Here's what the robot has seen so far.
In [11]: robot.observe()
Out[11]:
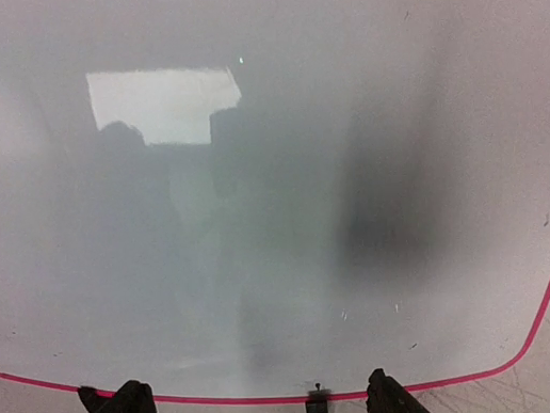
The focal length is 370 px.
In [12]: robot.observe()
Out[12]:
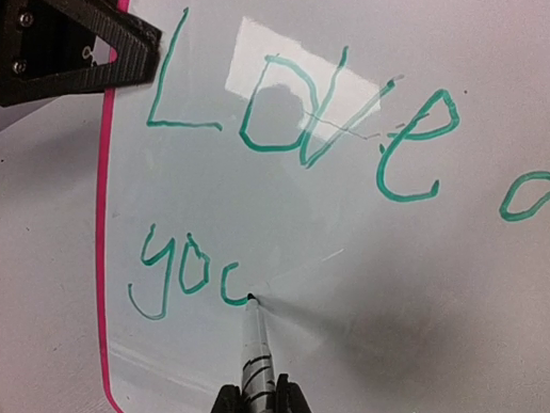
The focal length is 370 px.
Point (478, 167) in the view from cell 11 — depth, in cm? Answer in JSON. {"answer_cm": 15.4}
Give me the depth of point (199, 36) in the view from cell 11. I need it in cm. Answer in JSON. {"answer_cm": 13.3}
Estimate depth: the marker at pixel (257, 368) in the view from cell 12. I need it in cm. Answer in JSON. {"answer_cm": 9.7}
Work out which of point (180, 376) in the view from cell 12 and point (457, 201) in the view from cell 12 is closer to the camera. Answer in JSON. {"answer": "point (457, 201) in the view from cell 12"}
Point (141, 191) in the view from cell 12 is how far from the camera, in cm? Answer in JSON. {"answer_cm": 15.1}
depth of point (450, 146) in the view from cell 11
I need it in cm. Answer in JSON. {"answer_cm": 15.1}
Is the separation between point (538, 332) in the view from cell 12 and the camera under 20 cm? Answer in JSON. {"answer": true}
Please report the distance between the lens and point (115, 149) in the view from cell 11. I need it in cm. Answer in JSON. {"answer_cm": 15.2}
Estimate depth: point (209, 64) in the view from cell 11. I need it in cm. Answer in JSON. {"answer_cm": 13.9}
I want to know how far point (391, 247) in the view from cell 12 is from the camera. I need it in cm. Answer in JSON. {"answer_cm": 11.9}
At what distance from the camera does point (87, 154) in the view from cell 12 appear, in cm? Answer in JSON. {"answer_cm": 40.7}
